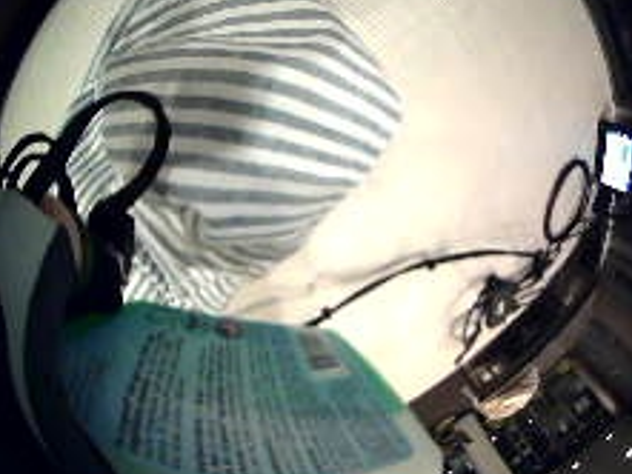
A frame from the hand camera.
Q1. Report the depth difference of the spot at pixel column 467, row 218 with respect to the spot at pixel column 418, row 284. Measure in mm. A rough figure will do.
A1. -34

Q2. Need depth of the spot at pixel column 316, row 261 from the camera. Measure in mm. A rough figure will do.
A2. 227

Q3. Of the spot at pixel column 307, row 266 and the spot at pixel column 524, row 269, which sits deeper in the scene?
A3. spot at pixel column 524, row 269

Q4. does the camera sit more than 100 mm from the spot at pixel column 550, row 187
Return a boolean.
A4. true

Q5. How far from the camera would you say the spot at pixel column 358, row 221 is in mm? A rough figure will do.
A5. 213

